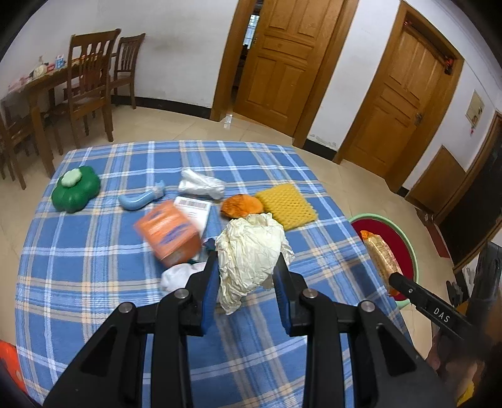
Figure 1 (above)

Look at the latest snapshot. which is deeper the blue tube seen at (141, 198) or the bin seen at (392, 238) the bin
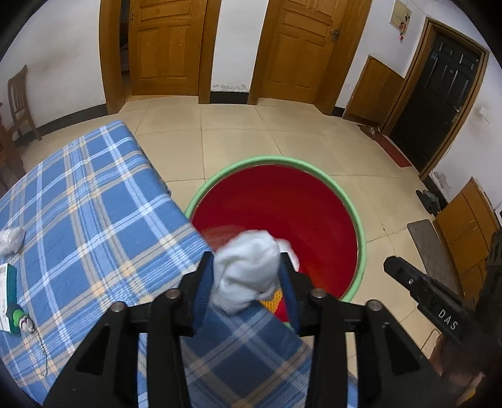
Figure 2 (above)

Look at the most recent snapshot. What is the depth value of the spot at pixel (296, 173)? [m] 0.296 m
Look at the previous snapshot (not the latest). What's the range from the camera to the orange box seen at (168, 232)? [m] 0.158 m
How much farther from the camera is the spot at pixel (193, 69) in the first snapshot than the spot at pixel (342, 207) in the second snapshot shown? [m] 1.205 m
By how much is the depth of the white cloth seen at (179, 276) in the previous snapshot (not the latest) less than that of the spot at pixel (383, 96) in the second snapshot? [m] 1.474 m
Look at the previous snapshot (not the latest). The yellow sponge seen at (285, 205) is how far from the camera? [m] 0.294 m
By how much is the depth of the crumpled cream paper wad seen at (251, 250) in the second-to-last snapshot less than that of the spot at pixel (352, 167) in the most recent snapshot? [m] 1.189 m
